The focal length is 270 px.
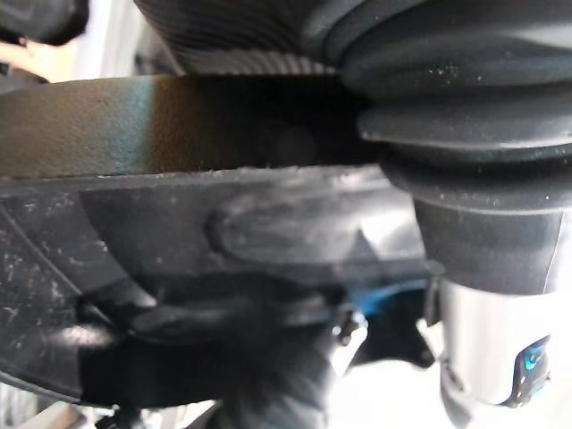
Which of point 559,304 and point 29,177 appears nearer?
point 29,177

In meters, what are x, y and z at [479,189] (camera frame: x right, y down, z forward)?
(0.041, -0.007, 0.060)

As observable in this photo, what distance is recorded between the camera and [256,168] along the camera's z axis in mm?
64

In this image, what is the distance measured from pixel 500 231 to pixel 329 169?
56 millimetres

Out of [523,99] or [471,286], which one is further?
[471,286]

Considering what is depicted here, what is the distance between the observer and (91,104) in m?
0.079

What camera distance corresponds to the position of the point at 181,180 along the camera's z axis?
67mm

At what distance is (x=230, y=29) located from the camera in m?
0.140

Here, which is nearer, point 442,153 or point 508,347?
point 442,153

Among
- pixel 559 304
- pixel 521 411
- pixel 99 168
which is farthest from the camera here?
pixel 521 411

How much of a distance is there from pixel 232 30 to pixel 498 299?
6.60 inches

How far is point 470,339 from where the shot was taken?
10.8 cm

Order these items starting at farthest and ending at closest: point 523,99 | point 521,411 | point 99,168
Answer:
point 521,411
point 99,168
point 523,99

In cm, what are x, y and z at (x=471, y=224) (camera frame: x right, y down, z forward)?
(5.3, 0.0, 8.1)

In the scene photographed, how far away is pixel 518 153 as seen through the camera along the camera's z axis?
2.15 inches

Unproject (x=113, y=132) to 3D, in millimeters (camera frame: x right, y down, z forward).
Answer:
(-48, -24, 73)

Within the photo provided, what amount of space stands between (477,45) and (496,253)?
6.3 cm

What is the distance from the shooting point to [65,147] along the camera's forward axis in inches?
2.78

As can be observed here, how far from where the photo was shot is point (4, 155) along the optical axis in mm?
69

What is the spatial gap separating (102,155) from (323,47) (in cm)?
6.3

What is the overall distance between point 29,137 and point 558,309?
0.170m

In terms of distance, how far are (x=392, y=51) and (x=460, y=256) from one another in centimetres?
6.6

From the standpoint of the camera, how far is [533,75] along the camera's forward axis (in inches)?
1.86
